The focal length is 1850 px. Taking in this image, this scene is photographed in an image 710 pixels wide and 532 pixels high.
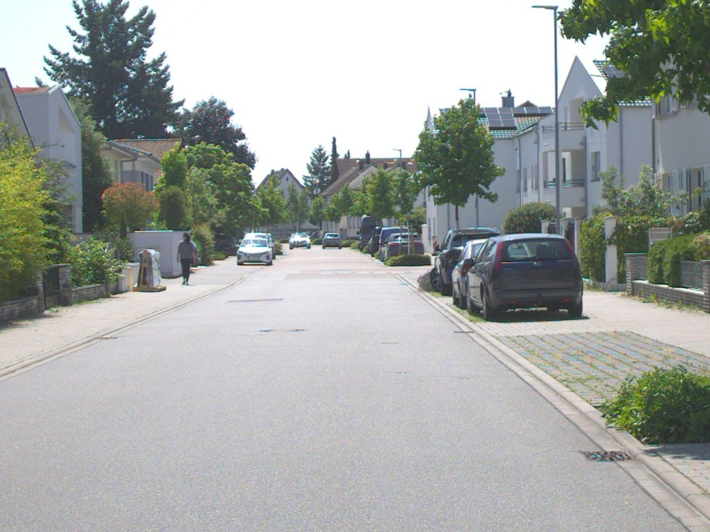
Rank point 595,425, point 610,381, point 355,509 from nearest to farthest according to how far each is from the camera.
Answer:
point 355,509 → point 595,425 → point 610,381

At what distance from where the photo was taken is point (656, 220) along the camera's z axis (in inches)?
1788

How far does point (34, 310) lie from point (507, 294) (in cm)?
942

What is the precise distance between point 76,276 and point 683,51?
2895 cm

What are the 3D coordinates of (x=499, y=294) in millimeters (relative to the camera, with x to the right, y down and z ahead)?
(2562, 499, 32845)

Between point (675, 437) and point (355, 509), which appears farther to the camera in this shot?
point (675, 437)

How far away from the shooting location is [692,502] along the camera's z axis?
10.4 m

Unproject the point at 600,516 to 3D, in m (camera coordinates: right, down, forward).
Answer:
(1.31, 1.32, 9.87)

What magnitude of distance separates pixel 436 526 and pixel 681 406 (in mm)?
4428

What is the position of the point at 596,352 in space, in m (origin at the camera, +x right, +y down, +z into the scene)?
(2.90, 1.03, 22.23)

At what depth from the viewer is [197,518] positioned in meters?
9.81

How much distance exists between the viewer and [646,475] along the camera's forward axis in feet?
37.5

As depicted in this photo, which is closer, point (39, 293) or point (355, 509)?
point (355, 509)

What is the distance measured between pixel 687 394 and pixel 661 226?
106 feet

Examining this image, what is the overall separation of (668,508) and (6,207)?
24.2m

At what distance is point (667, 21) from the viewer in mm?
12998

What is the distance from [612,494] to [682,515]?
717 mm

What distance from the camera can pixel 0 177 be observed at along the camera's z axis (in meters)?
33.0

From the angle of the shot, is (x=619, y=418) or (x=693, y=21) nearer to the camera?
(x=693, y=21)

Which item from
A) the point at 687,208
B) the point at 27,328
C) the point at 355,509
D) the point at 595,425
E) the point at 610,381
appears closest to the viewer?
the point at 355,509

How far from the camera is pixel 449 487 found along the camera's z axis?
10.9 metres

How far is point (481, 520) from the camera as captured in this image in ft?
32.1

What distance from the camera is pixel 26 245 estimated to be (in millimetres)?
34494
